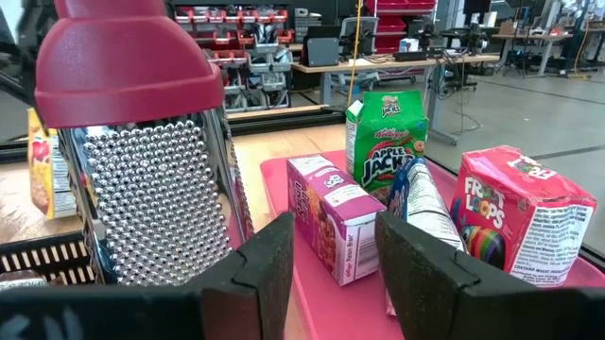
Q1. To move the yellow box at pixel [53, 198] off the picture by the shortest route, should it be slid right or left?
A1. left

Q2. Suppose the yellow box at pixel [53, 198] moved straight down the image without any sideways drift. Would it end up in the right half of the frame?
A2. no

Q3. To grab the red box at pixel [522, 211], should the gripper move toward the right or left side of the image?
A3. right

